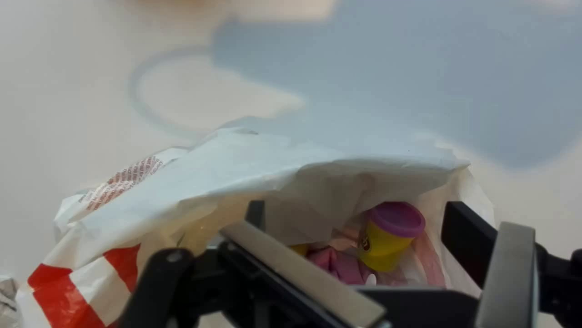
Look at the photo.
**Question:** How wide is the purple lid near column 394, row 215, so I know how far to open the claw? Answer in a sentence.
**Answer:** The span of the purple lid near column 394, row 215 from edge to edge is 0.040m.

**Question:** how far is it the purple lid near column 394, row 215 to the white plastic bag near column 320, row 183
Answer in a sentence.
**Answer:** The distance separating the purple lid near column 394, row 215 and the white plastic bag near column 320, row 183 is roughly 0.074m.

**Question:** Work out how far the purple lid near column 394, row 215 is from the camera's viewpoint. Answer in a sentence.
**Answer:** The distance between the lens and the purple lid near column 394, row 215 is 0.269m.

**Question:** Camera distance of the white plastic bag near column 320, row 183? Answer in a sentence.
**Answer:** In this image, the depth of the white plastic bag near column 320, row 183 is roughly 0.241m.

